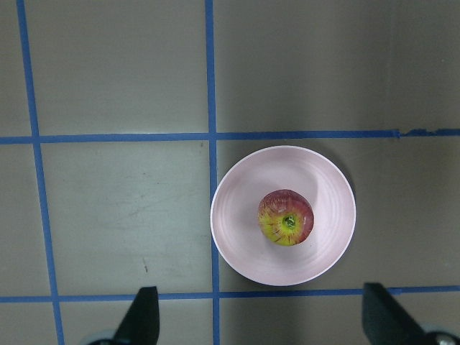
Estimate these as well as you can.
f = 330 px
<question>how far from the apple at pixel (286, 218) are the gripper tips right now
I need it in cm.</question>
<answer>25.3</answer>
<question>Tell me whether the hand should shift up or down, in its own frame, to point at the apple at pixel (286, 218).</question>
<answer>down</answer>
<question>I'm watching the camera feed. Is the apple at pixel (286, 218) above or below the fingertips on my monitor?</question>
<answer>above</answer>
